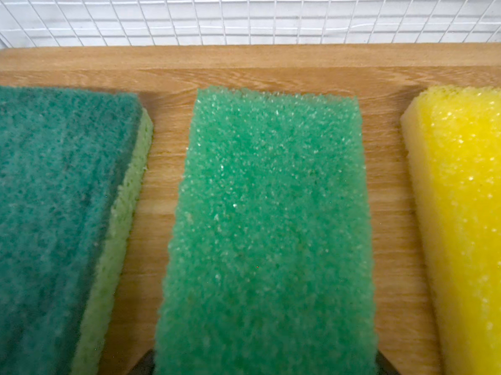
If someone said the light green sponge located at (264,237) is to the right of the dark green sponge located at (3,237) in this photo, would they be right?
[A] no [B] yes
B

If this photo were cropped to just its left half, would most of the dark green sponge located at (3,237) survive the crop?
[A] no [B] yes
B

